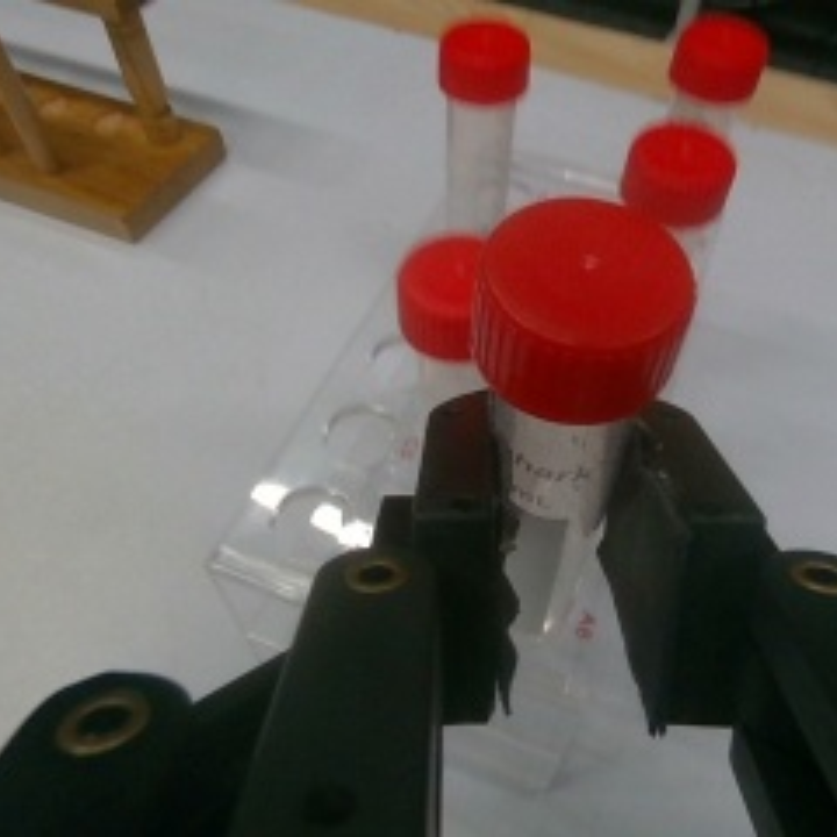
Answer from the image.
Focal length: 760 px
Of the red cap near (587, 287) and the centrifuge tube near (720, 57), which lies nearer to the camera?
Looks like the red cap.

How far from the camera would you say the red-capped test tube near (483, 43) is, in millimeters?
Its depth is about 167 millimeters.

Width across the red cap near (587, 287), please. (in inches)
Somewhere near 0.6 inches.

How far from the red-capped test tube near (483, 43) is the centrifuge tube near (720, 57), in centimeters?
Around 5.3 centimeters, point to point.

